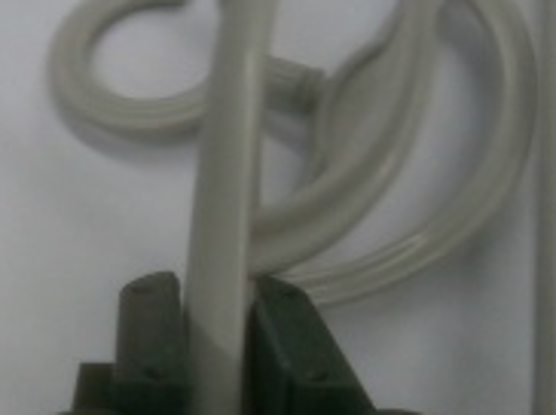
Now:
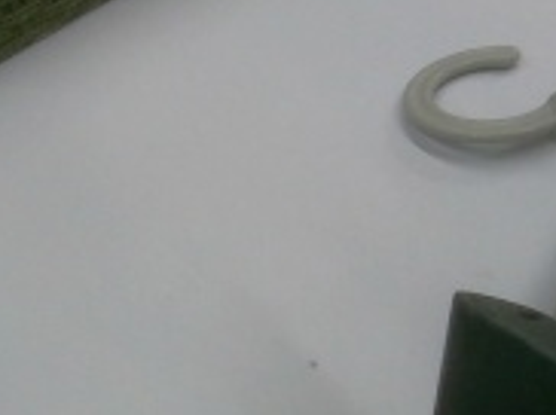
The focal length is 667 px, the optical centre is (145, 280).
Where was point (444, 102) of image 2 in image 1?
[103, 63]
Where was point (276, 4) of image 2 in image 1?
out of view
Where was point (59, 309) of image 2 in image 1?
out of view
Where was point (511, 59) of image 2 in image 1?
out of view
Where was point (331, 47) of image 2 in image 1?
out of view
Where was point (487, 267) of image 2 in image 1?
hidden
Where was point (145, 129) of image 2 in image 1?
out of view
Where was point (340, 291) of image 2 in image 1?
out of view
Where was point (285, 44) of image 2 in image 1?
out of view
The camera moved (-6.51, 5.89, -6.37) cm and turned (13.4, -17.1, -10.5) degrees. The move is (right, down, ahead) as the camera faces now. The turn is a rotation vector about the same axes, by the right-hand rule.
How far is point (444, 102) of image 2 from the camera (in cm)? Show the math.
In image 1: (103, 63)
Lens distortion: small
Corrected for the turn = (103, 63) rotated by (-13.4, 17.1, 10.5) degrees = (328, 236)
Parallax in y = 236 − 102 = 134 px
Pixels from centre = 236 − 280 = -44 px
Depth = (focal length × move down − pixels from centre × move ahead) ÷ parallax = (667 × 5.89 − (-44) × (-6.37)) ÷ 134 = (3928.63 − 280.28) ÷ 134 = 3648.35 ÷ 134 = 27.2 cm
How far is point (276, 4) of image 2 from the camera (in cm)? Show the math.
In image 1: out of view, so can't triangulate
Depth by eye ≈ 34.1 cm
